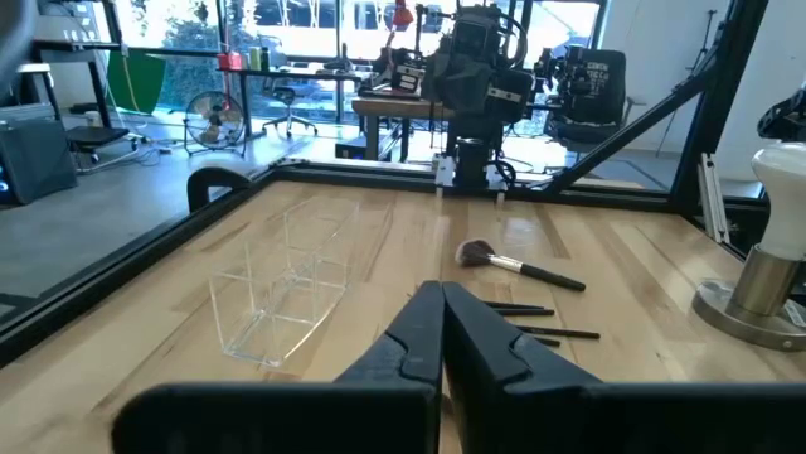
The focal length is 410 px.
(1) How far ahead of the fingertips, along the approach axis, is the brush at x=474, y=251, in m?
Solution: 0.368 m
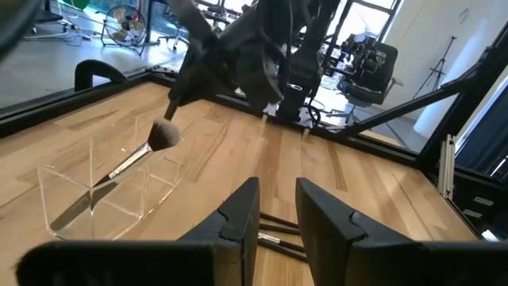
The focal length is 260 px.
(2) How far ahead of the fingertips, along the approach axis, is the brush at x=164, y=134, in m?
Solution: 0.134 m
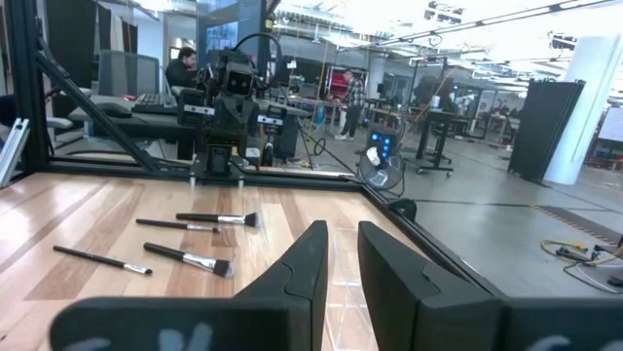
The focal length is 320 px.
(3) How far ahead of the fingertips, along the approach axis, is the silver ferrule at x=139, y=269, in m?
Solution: 0.231 m
